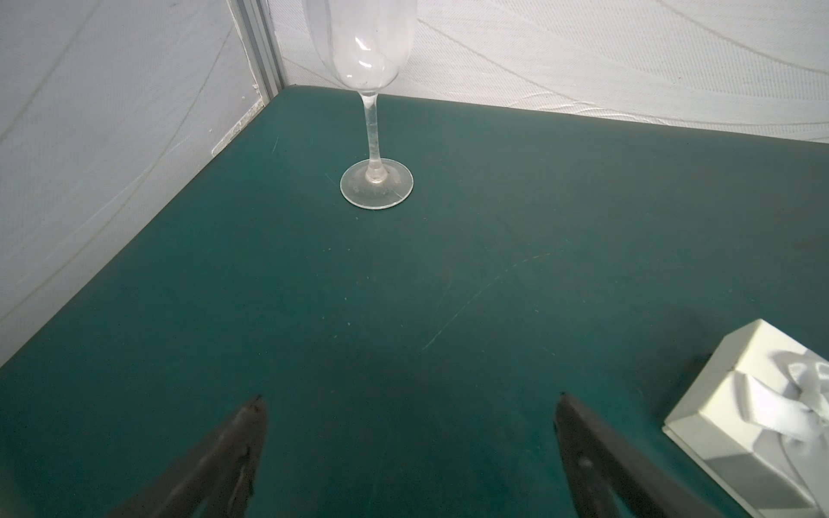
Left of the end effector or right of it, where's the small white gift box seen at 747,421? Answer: right
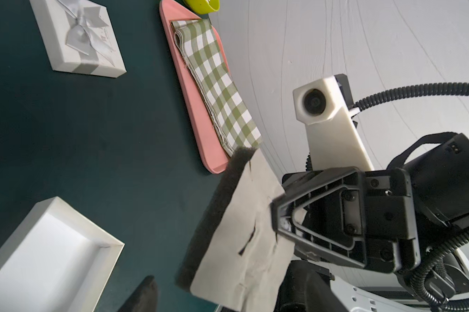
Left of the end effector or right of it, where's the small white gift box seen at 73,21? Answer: left
